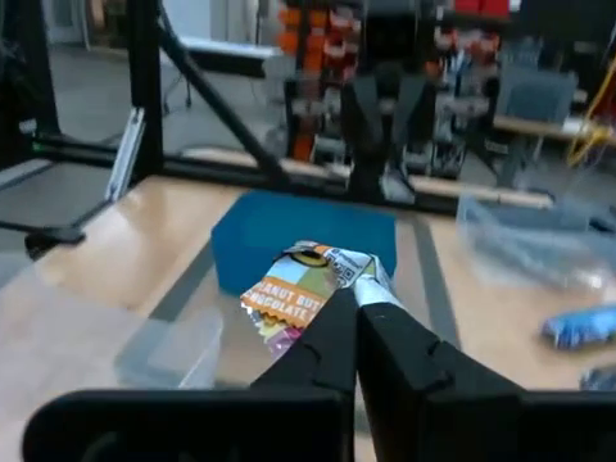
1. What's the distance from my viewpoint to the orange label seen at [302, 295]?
4.1 inches
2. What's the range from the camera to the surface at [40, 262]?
17.6 inches
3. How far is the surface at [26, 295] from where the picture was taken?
12.8 inches
